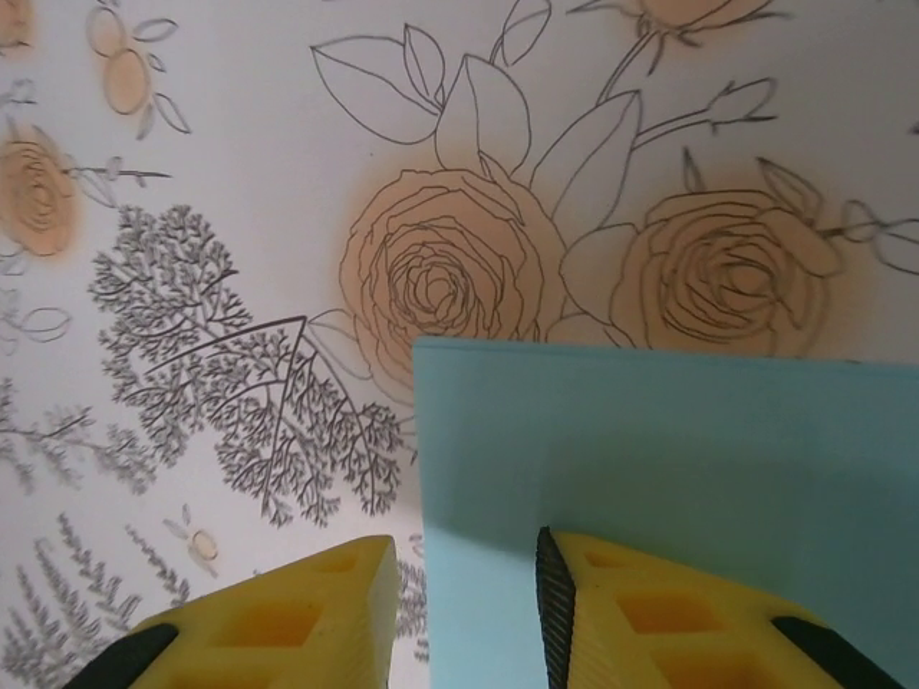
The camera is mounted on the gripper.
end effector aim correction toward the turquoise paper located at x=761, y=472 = Right 0.04 m, up 0.02 m
